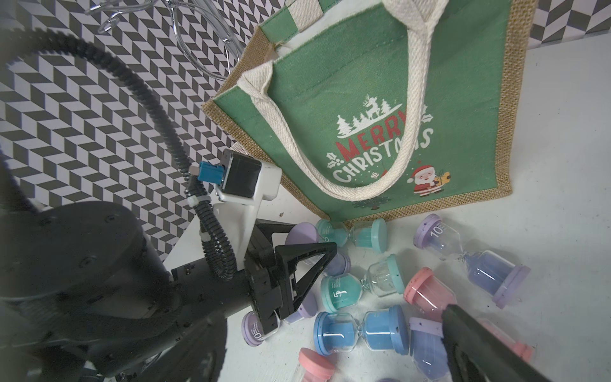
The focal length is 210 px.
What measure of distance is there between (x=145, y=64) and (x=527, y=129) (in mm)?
778

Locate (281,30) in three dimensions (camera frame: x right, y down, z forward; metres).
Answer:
(-0.052, -0.216, 0.290)

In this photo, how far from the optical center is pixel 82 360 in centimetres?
13.6

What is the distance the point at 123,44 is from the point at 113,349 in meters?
0.623

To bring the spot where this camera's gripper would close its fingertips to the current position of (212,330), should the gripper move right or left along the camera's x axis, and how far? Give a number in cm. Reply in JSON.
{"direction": "left", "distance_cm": 4.9}

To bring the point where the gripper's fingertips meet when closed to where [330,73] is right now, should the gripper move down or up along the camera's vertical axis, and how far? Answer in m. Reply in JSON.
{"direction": "up", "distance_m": 0.140}

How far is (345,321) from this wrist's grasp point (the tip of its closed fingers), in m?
0.185

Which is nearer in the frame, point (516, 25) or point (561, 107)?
point (516, 25)

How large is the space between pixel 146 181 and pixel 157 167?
0.044 metres

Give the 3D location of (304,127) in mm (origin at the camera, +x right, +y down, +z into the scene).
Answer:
(-13, -63, 197)

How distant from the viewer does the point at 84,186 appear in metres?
0.474

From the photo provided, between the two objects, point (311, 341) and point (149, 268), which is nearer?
point (149, 268)

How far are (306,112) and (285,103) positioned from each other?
19mm

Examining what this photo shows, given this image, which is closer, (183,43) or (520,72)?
(520,72)

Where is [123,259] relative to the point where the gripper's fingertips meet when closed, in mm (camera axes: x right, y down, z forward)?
(-116, -19, 25)

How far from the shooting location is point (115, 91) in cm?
48.6

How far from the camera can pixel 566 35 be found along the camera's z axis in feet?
1.112

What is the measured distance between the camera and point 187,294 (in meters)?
0.172

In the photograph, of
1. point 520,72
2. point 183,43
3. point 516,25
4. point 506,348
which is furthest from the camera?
point 183,43

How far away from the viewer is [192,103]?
0.609 metres

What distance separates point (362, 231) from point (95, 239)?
10.26 inches

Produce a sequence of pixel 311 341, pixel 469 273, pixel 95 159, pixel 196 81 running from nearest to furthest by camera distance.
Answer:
pixel 469 273
pixel 311 341
pixel 95 159
pixel 196 81

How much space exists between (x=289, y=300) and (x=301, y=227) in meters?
0.082

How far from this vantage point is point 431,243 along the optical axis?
0.846 ft

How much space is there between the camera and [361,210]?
12.48 inches

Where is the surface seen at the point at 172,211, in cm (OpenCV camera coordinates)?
(-42.9, 3.2, 61.9)

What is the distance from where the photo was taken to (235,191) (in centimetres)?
17.8
